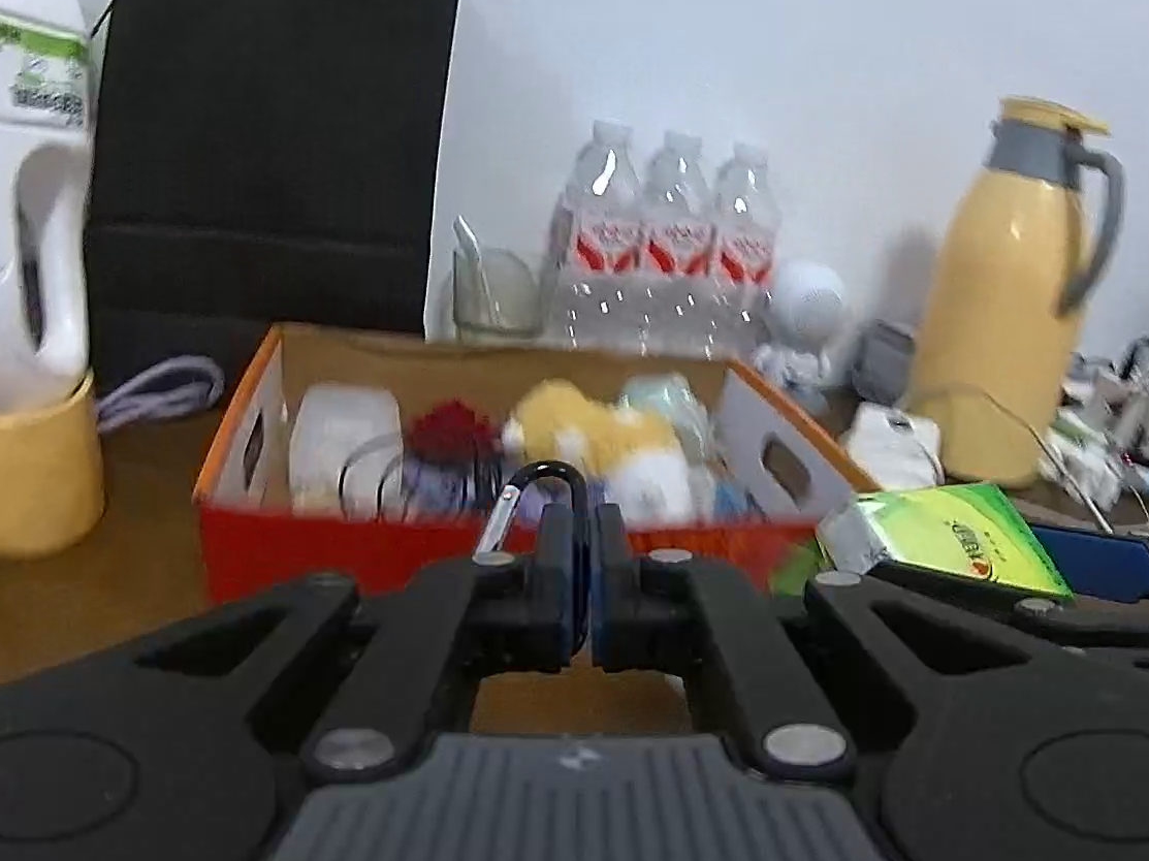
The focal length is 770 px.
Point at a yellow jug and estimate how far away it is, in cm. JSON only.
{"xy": [1013, 278], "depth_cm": 52.7}
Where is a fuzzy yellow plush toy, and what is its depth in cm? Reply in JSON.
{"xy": [624, 445], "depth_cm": 43.0}
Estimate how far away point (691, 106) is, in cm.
64.0
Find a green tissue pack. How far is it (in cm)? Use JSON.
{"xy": [950, 529], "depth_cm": 17.5}
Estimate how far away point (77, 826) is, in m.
0.040
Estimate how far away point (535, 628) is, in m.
0.093
